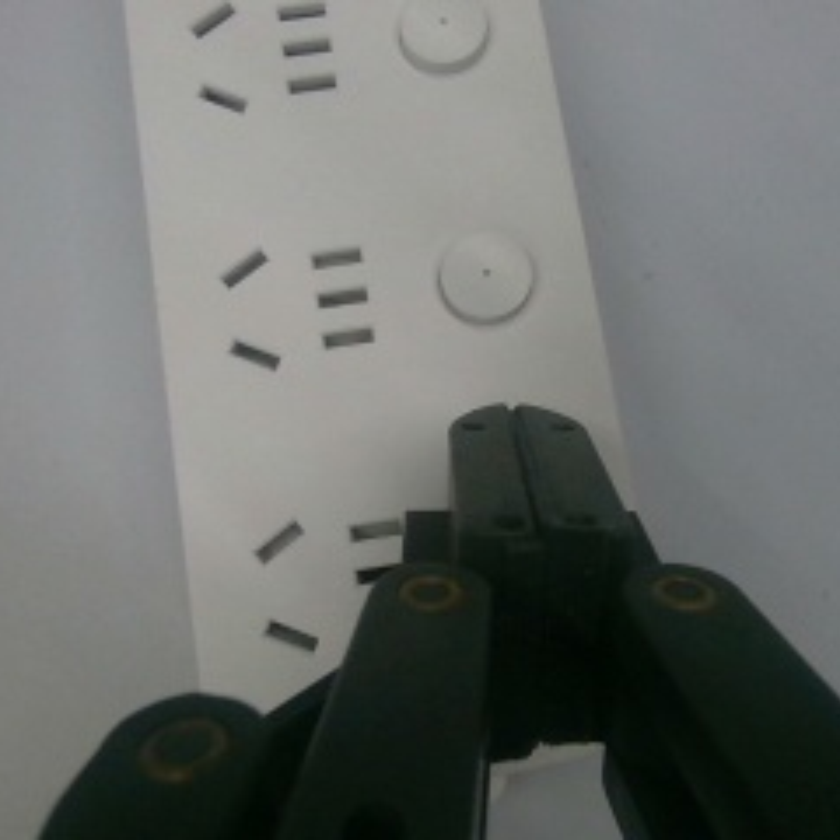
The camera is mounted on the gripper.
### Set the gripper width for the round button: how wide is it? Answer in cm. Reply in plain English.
My estimate is 1.4 centimetres.

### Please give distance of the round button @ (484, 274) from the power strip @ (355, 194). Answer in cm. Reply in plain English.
Somewhere around 2.3 centimetres.

